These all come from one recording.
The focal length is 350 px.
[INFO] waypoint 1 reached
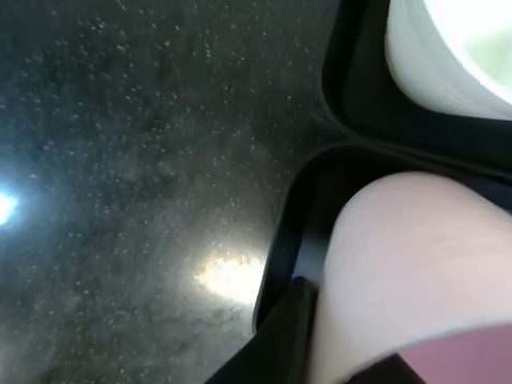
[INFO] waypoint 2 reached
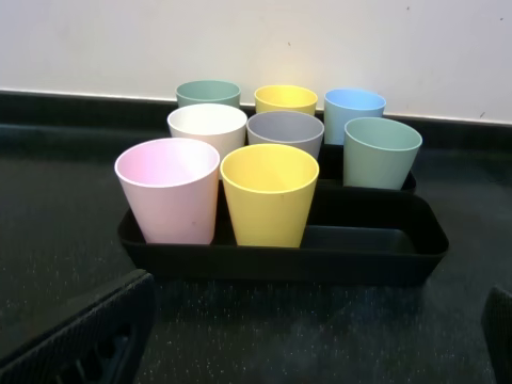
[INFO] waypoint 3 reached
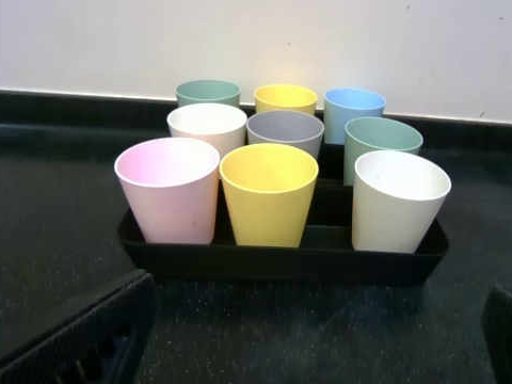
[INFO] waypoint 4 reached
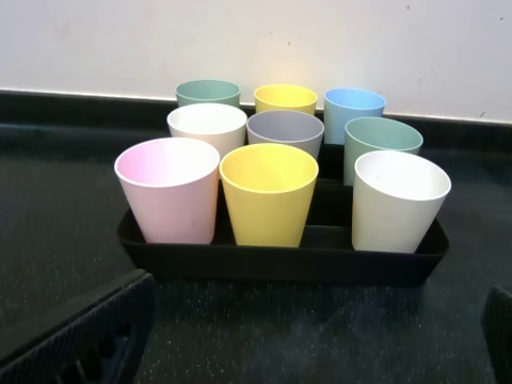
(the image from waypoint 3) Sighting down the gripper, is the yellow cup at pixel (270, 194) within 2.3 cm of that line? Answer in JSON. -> {"estimate": false}
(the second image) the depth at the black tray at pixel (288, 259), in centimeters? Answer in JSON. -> {"estimate_cm": 26.5}
